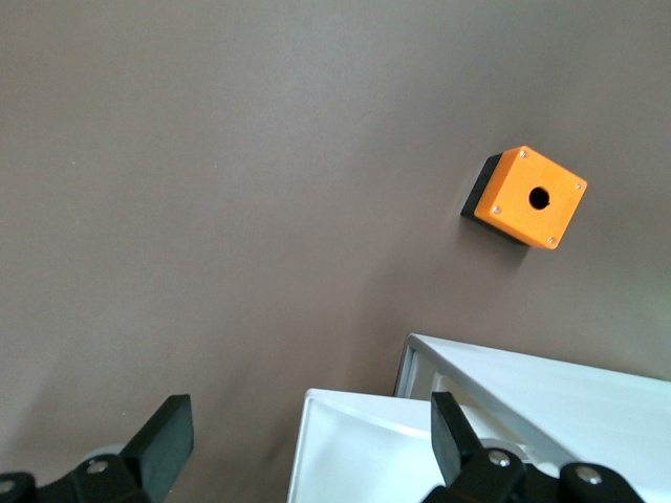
(1) What distance separates the orange box from the camera?
A: 37.7 cm
B: 8.6 cm
C: 18.0 cm
Solution: A
(2) Let's figure out how wide the orange box is.
A: 8.5 cm
B: 14.3 cm
Solution: A
